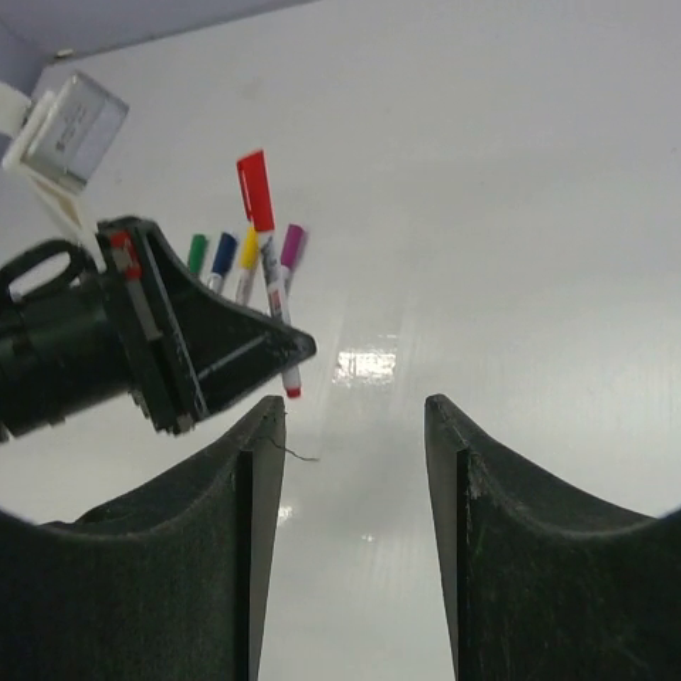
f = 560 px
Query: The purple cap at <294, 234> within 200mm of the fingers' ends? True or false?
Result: False
